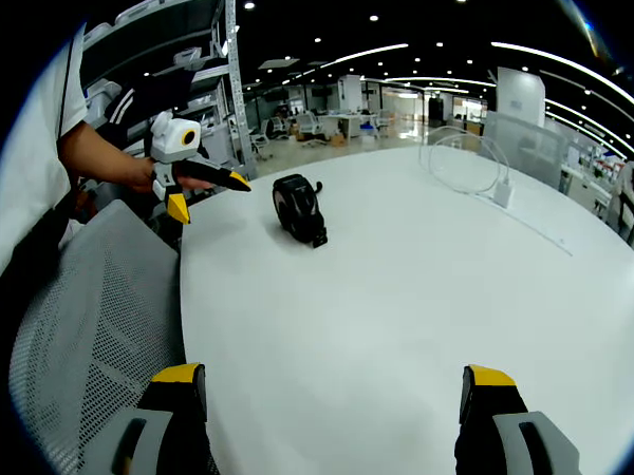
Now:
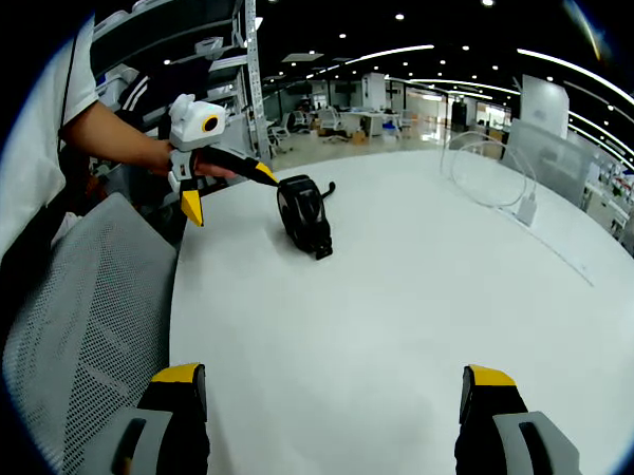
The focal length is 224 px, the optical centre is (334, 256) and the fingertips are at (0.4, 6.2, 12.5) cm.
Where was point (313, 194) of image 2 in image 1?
[307, 190]
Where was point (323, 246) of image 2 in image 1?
[319, 235]
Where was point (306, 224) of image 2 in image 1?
[303, 216]
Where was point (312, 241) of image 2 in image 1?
[308, 232]
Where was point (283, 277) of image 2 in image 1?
[281, 270]
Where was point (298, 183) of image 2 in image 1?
[292, 181]
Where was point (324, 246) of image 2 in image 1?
[320, 235]
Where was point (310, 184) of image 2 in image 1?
[303, 181]
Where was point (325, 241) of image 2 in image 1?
[320, 231]
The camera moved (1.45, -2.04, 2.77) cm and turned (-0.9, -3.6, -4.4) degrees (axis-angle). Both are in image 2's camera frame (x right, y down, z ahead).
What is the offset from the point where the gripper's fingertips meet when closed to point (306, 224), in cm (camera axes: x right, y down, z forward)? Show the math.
In image 1: (303, 216)
Lens distortion: small
With the camera's turn undone = (303, 216) rotated by (0.9, 3.6, 4.4) degrees = (320, 211)
Shift in x = 320 - 306 = 14 px
Pixels from centre = 320 - 334 = -14 px
Depth = (focal length · move right - pixels from centre · move ahead) / shift = (224 · 1.45 - (-14) · 2.77) / 14 = (324.8 - (-38.78)) / 14 = 363.58 / 14 = 26.0 cm
Right of the camera = (x - centre x) · depth / focal length = (306 - 334) · 26.0 / 224 = -3.2 cm
Down from the camera = (y - centre y) · depth / focal length = (224 - 256) · 26.0 / 224 = -3.7 cm
Offset = (right, down, depth) - fingertips = (-3.2, -3.7, 26.0) - (0.4, 6.2, 12.5) = (-3.6, -9.9, 13.5) cm
Is that point where the fingertips would close? no
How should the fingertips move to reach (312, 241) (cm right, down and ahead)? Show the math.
In image 1: (308, 232)
Lens distortion: small
With the camera's turn undone = (308, 232) rotated by (0.9, 3.6, 4.4) degrees = (324, 227)
Shift in y = 227 - 241 = -14 px
Pixels from centre = 227 - 256 = -29 px
Depth = (focal length · move down - pixels from centre · move ahead) / shift = (224 · (-2.04) - (-29) · 2.77) / (-14) = (-456.96 - (-80.33)) / (-14) = -376.63 / (-14) = 26.9 cm
Right of the camera = (x - centre x) · depth / focal length = (312 - 334) · 26.9 / 224 = -2.6 cm
Down from the camera = (y - centre y) · depth / focal length = (241 - 256) · 26.9 / 224 = -1.8 cm
Offset = (right, down, depth) - fingertips = (-2.6, -1.8, 26.9) - (0.4, 6.2, 12.5) = (-3.0, -8.0, 14.4) cm
Is that point where the fingertips would close? no
